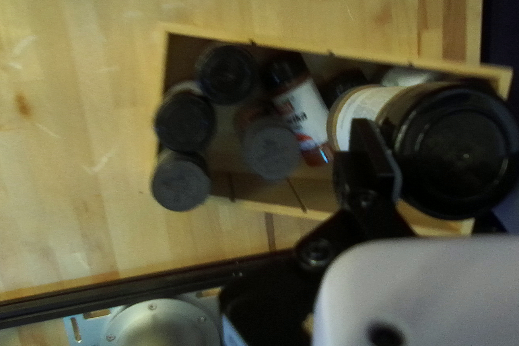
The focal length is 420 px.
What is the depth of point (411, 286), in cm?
8.1
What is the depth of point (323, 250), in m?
0.110
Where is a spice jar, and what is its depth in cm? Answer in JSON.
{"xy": [289, 83], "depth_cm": 37.1}
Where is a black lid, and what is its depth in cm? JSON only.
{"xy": [226, 77], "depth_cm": 29.2}
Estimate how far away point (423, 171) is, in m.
0.135
